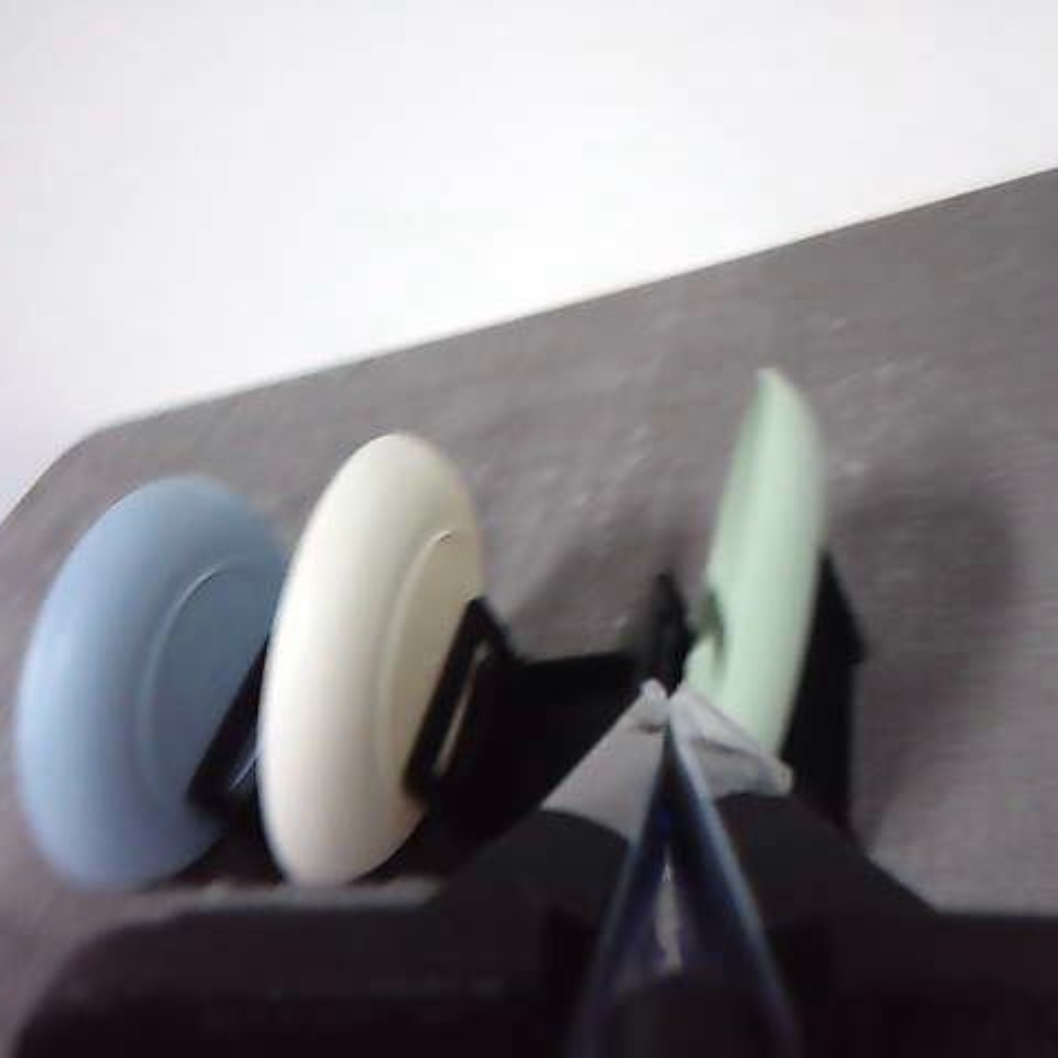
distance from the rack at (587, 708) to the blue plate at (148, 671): 20.2 centimetres
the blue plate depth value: 44.4 centimetres
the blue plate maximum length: 18.9 centimetres
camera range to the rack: 51.0 centimetres
